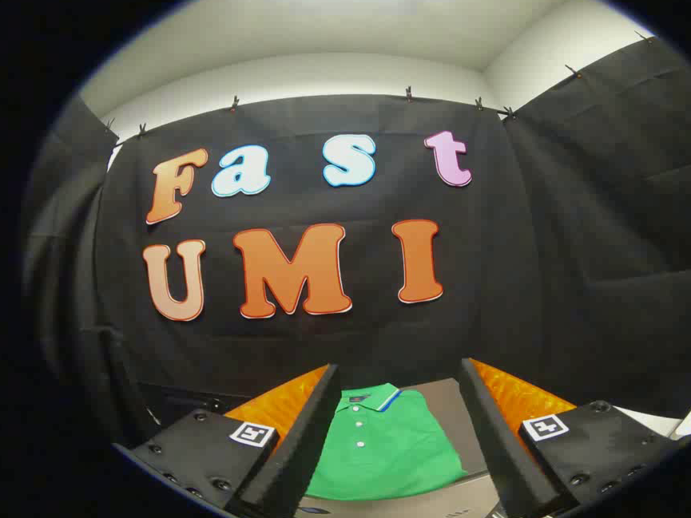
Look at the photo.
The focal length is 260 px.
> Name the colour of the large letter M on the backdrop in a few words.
Orange
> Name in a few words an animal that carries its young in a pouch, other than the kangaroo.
A koala
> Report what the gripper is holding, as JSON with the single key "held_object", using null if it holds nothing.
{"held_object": null}
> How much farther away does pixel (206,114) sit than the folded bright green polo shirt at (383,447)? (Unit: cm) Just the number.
67.0
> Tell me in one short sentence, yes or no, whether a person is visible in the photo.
No, there is no person visible.
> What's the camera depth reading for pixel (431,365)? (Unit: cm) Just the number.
98.2
